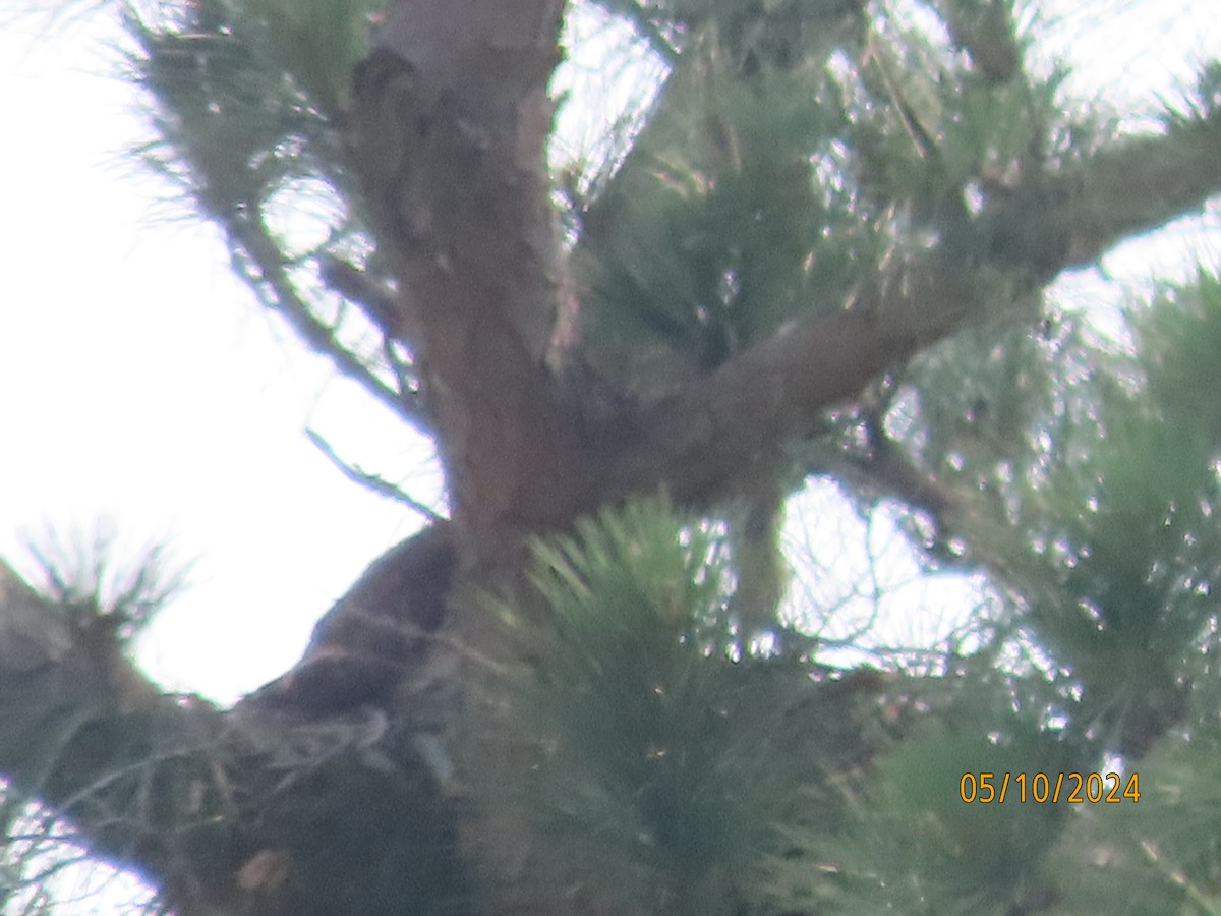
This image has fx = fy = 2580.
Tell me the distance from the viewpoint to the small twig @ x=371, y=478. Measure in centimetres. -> 334.9 cm
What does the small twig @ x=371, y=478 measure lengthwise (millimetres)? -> 210 mm
